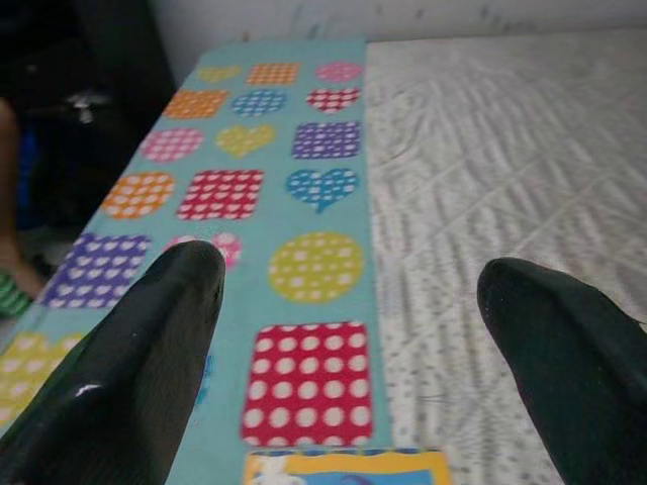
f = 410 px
> Which of pixel 407,255 or pixel 551,111 is the shorter distance from the camera? Answer in a sentence.
Pixel 407,255 is nearer.
> Which of pixel 576,385 or pixel 401,211 is the shorter distance from the camera? Answer in a sentence.
Pixel 576,385 is nearer.
> Which of pixel 283,415 or pixel 208,239 is the shorter distance from the camera? Answer in a sentence.
Pixel 283,415 is nearer.
> From this vantage point, how far off is pixel 100,120? A rough figure will do. Tell me briefly.
About 1.08m from the camera.
> Taking depth into account, what's the distance between pixel 551,111 and pixel 208,239? A rough figure will do. Tell me briefly.
0.74m or so.
> Pixel 283,415 is how far from pixel 576,385? A rough figure will do. Tell me briefly.
About 0.41m.
